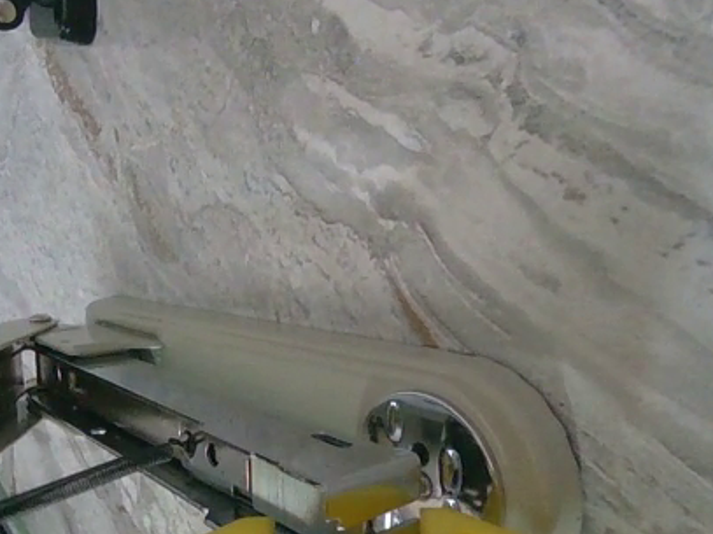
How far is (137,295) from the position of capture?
190 mm

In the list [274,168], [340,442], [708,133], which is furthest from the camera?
[274,168]

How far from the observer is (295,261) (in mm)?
136

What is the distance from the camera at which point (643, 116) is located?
0.083 metres

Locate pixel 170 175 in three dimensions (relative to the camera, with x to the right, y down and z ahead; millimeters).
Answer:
(-46, -23, 170)

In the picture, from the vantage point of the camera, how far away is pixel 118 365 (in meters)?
0.147

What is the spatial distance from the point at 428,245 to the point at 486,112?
23 millimetres

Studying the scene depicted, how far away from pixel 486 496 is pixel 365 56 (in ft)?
0.239

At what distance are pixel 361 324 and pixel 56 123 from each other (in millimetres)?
153

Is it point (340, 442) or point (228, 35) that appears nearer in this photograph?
point (340, 442)

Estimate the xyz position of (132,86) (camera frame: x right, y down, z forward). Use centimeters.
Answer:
(-5.9, -4.8, 18.1)

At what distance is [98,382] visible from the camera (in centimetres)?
13.9

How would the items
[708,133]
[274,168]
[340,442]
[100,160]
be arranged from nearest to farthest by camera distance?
[708,133] < [340,442] < [274,168] < [100,160]

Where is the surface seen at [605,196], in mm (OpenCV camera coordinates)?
(32, -9, 88)

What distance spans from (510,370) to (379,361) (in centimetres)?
2.1

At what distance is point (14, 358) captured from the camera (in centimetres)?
15.2

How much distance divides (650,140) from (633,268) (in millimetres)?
16

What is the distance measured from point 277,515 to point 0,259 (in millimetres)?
238

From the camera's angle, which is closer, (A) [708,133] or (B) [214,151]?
(A) [708,133]

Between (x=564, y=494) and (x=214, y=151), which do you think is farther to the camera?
(x=214, y=151)

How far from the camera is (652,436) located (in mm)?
86

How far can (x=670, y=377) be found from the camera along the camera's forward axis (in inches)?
3.28

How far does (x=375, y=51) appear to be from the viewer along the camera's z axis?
0.377 ft
